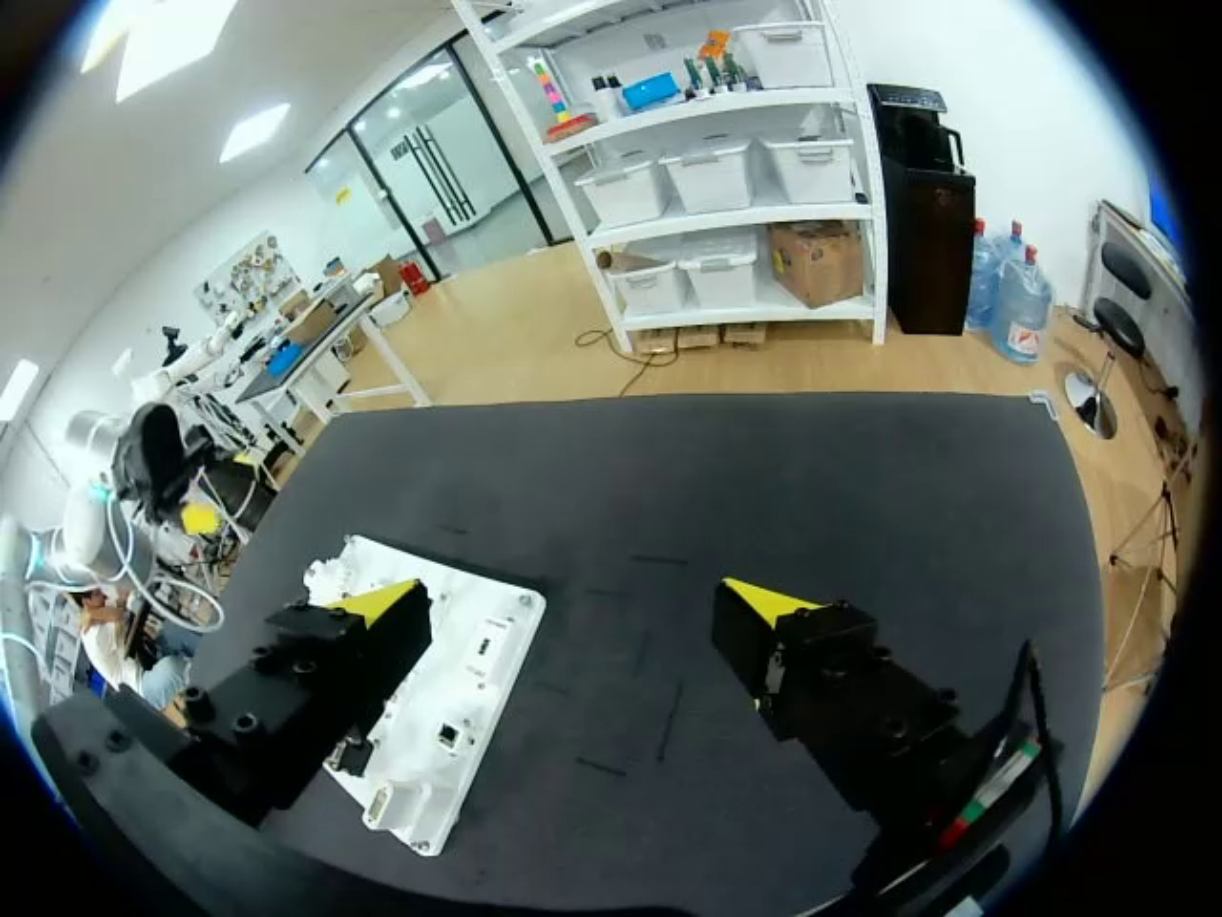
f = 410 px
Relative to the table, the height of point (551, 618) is 0.0 cm.
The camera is 27.0 cm above the table.
